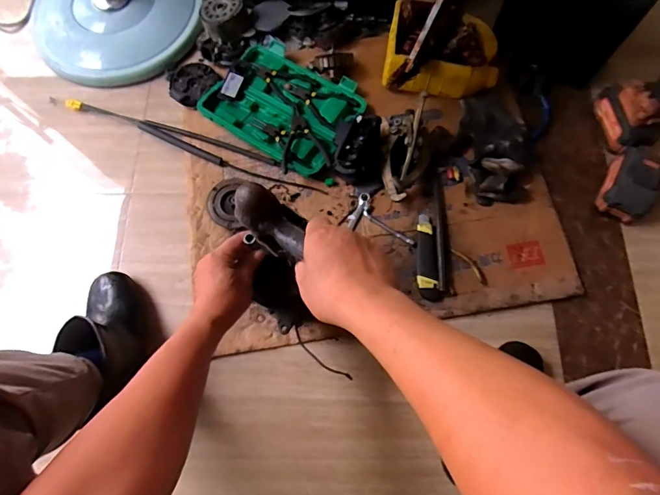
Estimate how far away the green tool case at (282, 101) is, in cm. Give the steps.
Edge pixels: (211, 87), (331, 164)
Physical span ~ 28.6 cm
Apparent span = sqrt((331 - 211)**2 + (164 - 87)**2) = 143 px
Focal length ~ 410 px
Depth = focal length * physical span / apparent span = 410 * 28.6 / 143 = 82.0 cm
